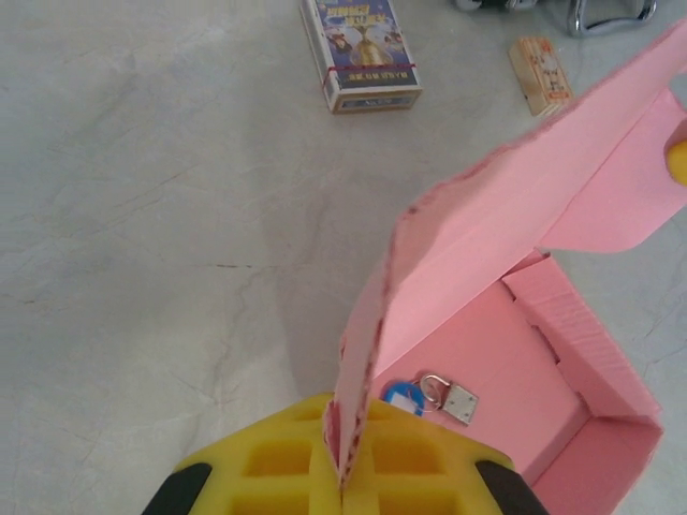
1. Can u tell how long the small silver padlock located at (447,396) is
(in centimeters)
4 cm
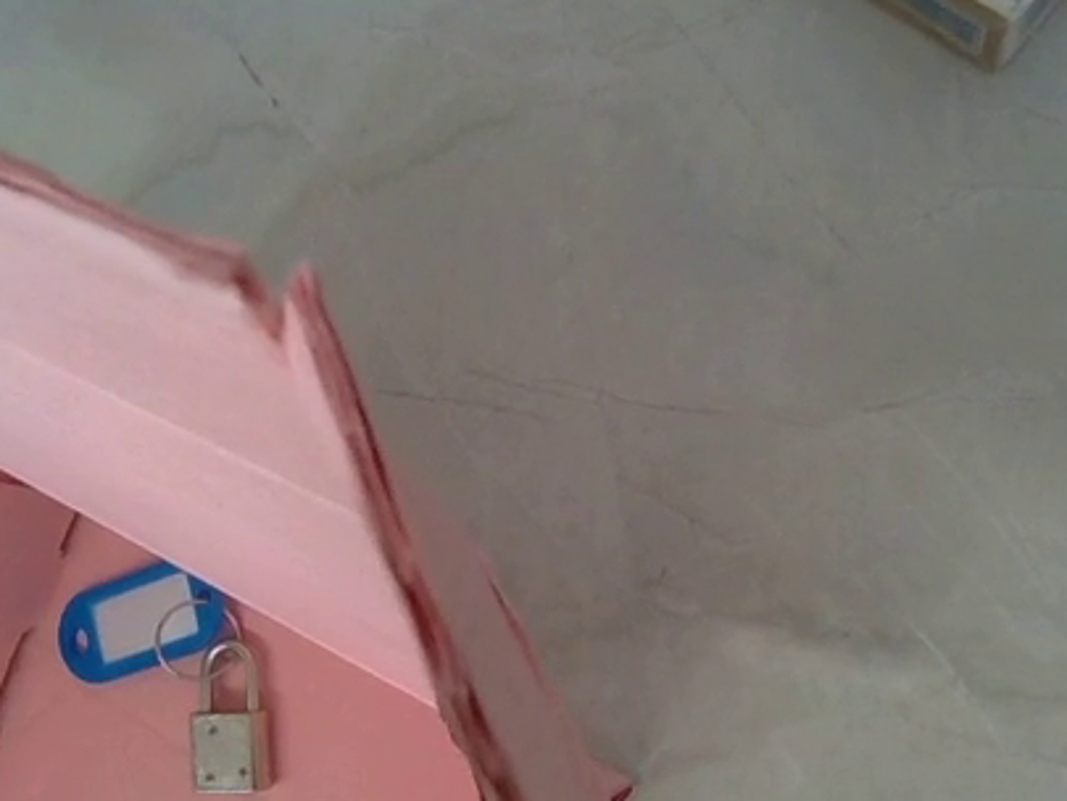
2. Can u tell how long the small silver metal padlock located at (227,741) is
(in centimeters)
3 cm
